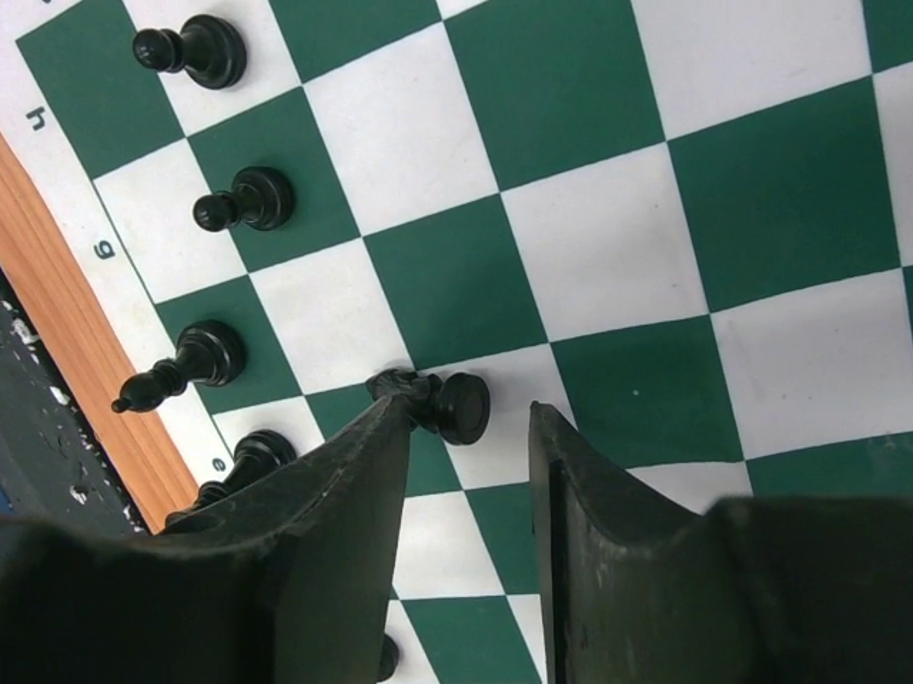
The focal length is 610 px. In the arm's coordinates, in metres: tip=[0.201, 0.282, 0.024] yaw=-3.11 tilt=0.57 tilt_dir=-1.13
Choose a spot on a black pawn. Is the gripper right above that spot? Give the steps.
Black pawn: pixel (204, 50)
Spot straight below the gripper: (467, 409)
Gap right in the picture ≈ -0.059 m
Gap up in the picture ≈ 0.083 m
Picture right, in the arm's axes = (cos(yaw), sin(yaw)) = (cos(-3.11), sin(-3.11)) = (-1.000, -0.032)
Picture up, in the arm's axes = (-sin(yaw), cos(yaw)) = (0.032, -1.000)
Move = gap right · picture right + gap up · picture up = -0.059 · (-1.000, -0.032) + 0.083 · (0.032, -1.000) = (0.062, -0.081) m
Target = tip + move = (0.201, 0.282) + (0.062, -0.081) = (0.263, 0.201) m
Distance to move = √(0.062² + (-0.081)²) = 0.102 m
Lined up (within 0.02 m)? 0.102 ≥ 0.02, so no
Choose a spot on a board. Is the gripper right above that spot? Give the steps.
Board: pixel (712, 217)
Spot straight below the gripper: (467, 409)
Gap right in the picture ≈ 0.053 m
Gap up in the picture ≈ 0.048 m
Picture right, in the arm's axes = (cos(yaw), sin(yaw)) = (cos(-3.11), sin(-3.11)) = (-1.000, -0.032)
Picture up, in the arm's axes = (-sin(yaw), cos(yaw)) = (0.032, -1.000)
Move = gap right · picture right + gap up · picture up = 0.053 · (-1.000, -0.032) + 0.048 · (0.032, -1.000) = (-0.051, -0.050) m
Target = tip + move = (0.201, 0.282) + (-0.051, -0.050) = (0.150, 0.232) m
Distance to move = √((-0.051)² + (-0.050)²) = 0.071 m
Lined up (within 0.02 m)? 0.071 ≥ 0.02, so no
